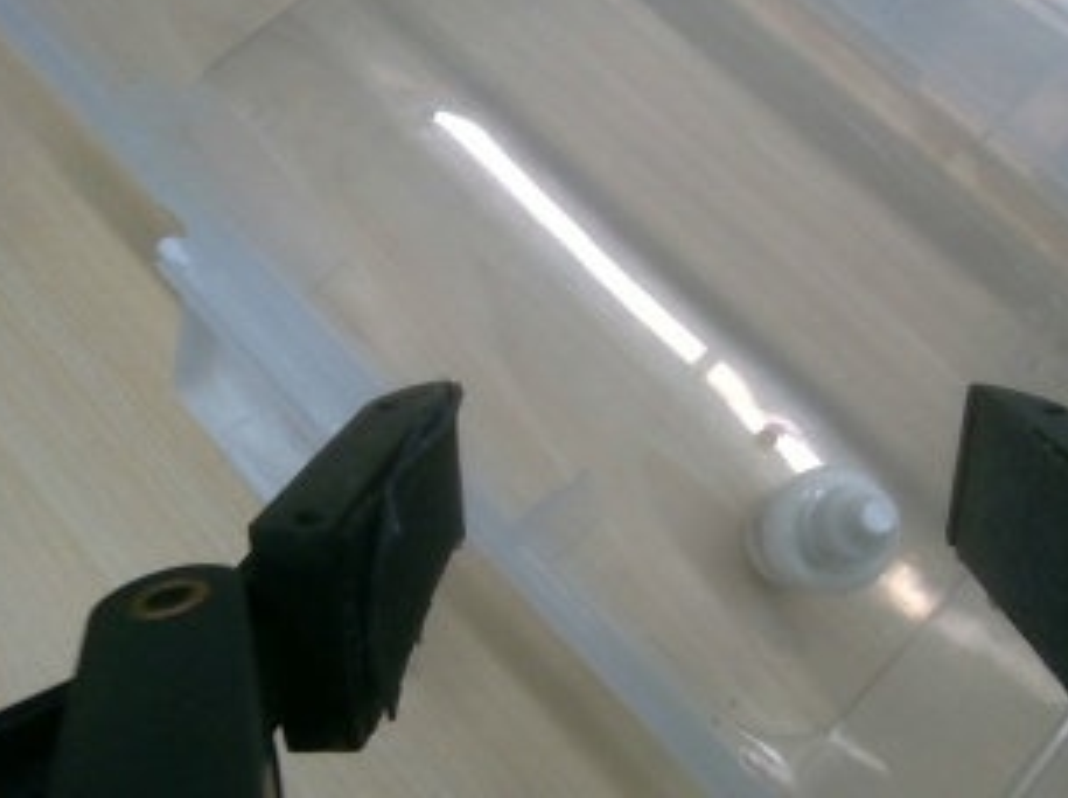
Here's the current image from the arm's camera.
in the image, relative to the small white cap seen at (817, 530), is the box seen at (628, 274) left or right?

left

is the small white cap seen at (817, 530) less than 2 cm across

no

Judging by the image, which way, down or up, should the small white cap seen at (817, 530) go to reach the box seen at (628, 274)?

up

